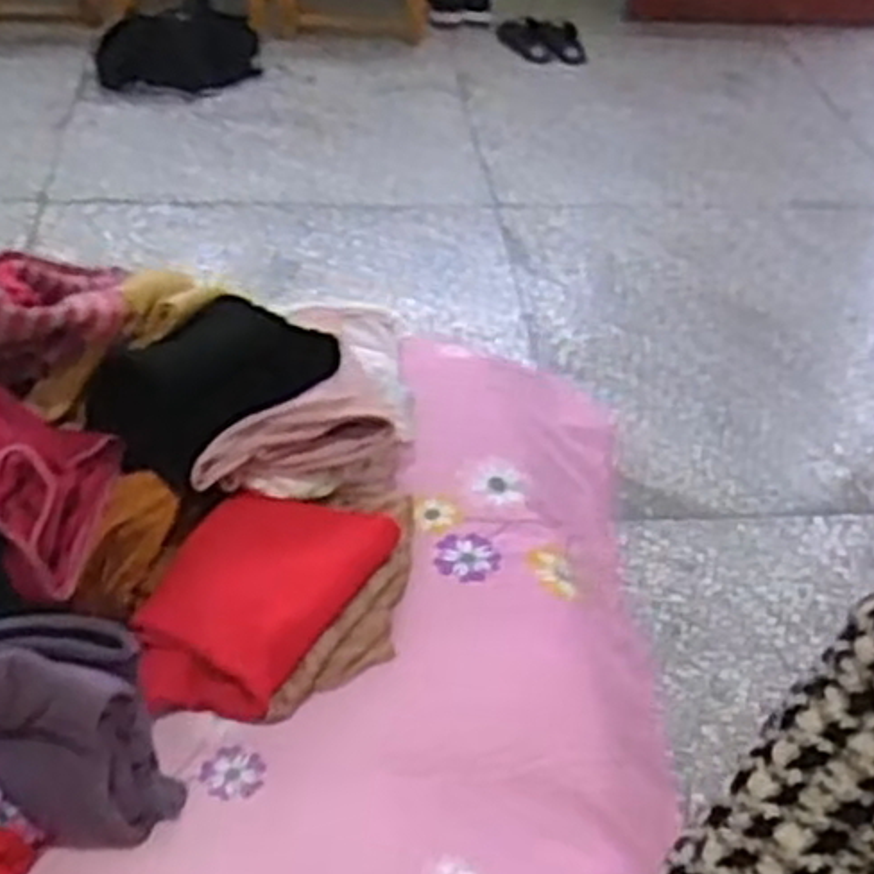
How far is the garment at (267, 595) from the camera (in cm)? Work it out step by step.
Edges: (325, 503), (160, 714)
Actual size ≈ 22.2 cm
Apparent size = √((325 − 160)² + (714 − 503)²) = 268 px
Focal length ≈ 1230 px
Depth = focal length × actual size ÷ apparent size = 1230 × 22.2 ÷ 268 = 101.9 cm
